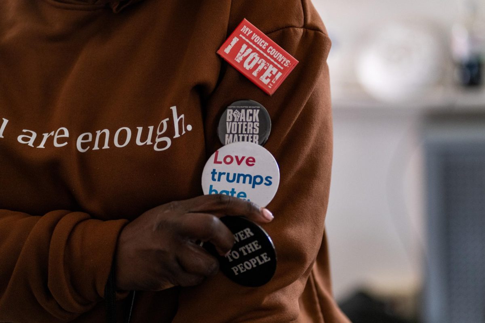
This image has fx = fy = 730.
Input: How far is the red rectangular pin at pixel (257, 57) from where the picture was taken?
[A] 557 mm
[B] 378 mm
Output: A
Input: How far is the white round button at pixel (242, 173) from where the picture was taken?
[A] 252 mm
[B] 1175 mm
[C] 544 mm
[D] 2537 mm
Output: C
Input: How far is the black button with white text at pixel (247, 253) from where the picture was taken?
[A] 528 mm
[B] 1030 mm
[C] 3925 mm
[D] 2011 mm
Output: A
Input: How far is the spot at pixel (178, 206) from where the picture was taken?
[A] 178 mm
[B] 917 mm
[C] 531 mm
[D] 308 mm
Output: C
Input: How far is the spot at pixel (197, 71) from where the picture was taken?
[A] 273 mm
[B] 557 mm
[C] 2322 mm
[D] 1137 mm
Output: B
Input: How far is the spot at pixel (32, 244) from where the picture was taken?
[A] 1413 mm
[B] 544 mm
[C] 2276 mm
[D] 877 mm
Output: B
